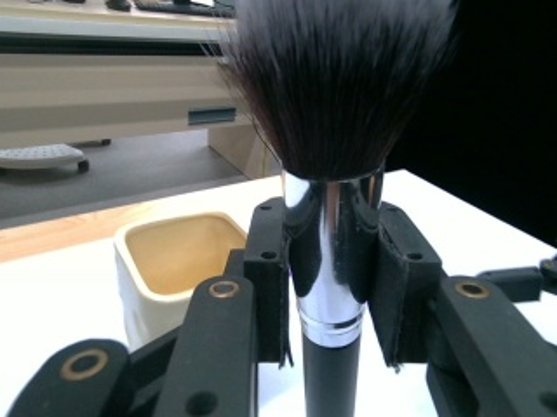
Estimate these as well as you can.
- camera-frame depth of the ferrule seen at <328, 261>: 0.088 metres
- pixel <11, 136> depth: 1.219 metres
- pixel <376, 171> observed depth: 0.081 metres
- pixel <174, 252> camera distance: 0.276 metres
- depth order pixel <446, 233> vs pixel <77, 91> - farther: Pixel <77, 91>
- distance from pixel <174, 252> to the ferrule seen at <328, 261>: 0.208 metres
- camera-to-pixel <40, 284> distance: 0.344 metres
